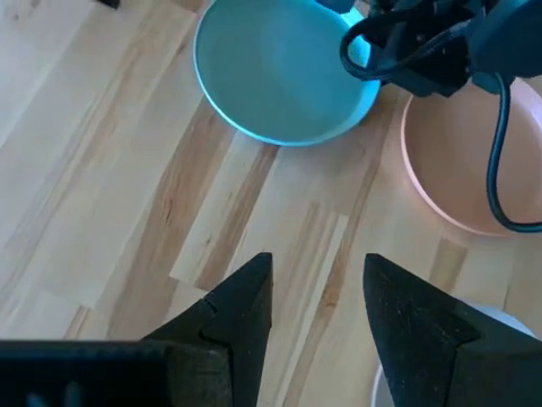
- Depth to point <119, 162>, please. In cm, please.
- roughly 33.8 centimetres
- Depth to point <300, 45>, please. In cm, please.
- roughly 38.4 centimetres
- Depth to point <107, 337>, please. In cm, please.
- roughly 30.4 centimetres
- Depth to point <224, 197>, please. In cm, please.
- roughly 34.1 centimetres
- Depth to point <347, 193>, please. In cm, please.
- roughly 35.6 centimetres
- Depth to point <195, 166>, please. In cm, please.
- roughly 34.5 centimetres
